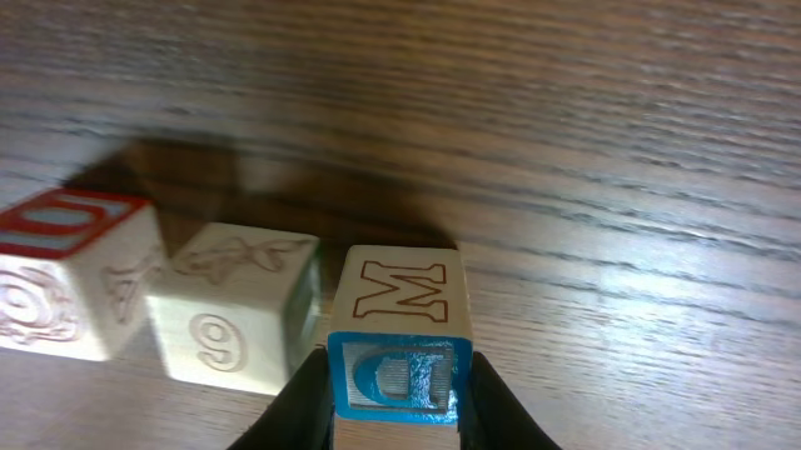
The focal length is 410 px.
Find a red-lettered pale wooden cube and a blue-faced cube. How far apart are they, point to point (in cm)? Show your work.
Red-lettered pale wooden cube: at (81, 255), depth ~ 8.8 cm
Blue-faced cube: at (398, 338), depth ~ 7.9 cm
Offset across the image ~ 7.1 cm
Depth offset = 8.8 - 7.9 = 0.9 cm
Distance = sqrt(offset across the image**2 + depth offset**2) = sqrt(7.1**2 + 0.9**2) = 7.2 cm
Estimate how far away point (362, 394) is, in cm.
8.5
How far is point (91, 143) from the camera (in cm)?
10.3
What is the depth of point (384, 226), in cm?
10.6
